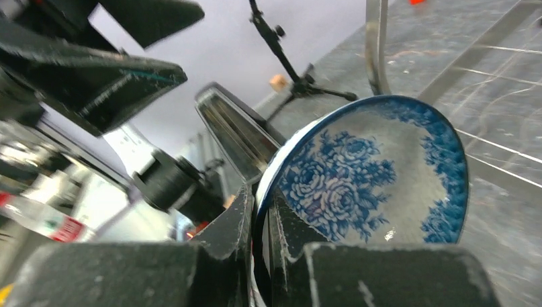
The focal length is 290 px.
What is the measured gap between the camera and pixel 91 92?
0.656 ft

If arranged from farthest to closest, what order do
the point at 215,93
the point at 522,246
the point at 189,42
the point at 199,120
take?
1. the point at 199,120
2. the point at 189,42
3. the point at 215,93
4. the point at 522,246

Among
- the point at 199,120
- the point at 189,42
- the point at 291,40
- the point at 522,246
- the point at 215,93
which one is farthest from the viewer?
the point at 199,120

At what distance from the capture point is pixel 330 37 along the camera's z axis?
738mm

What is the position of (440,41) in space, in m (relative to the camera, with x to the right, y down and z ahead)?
(0.283, -0.187, 0.488)

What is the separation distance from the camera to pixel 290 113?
606 mm

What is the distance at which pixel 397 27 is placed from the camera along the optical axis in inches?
23.06

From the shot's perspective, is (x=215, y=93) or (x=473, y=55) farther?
(x=473, y=55)

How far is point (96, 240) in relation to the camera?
2.417 ft

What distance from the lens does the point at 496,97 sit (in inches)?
14.33

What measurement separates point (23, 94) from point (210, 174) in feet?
1.325

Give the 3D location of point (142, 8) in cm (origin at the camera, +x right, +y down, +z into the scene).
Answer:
(-11.4, -12.9, 25.5)

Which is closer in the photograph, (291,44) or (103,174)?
(291,44)

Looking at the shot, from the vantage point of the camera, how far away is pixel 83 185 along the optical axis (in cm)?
109.2

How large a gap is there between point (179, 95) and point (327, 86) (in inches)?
14.05

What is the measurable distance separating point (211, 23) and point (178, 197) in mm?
404

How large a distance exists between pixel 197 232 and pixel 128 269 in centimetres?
52.3

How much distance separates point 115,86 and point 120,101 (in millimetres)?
14

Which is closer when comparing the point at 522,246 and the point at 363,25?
the point at 522,246

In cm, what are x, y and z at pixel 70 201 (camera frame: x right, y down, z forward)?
(-75.6, 18.0, 106.9)

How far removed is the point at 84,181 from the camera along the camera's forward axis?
1.109 m

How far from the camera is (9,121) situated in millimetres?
264

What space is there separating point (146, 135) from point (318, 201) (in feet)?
2.194
